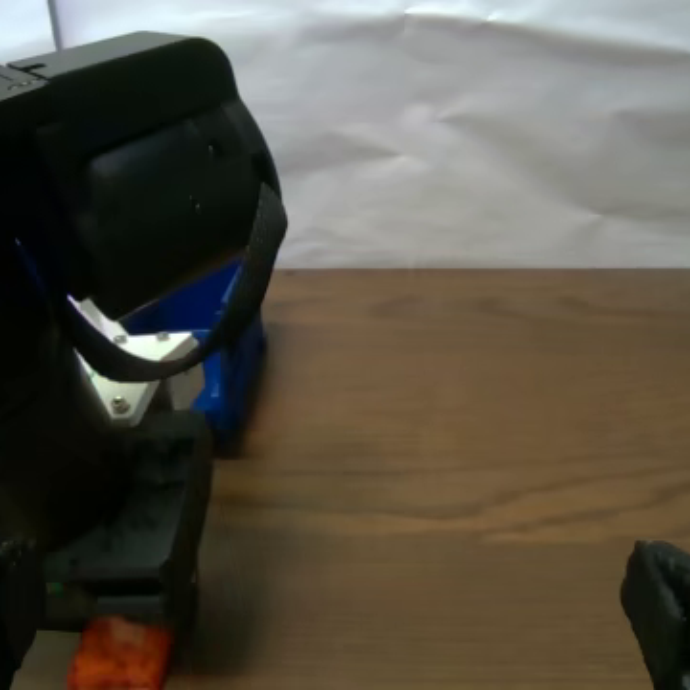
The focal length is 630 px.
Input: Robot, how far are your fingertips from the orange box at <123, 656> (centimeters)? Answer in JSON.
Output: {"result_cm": 18.2}
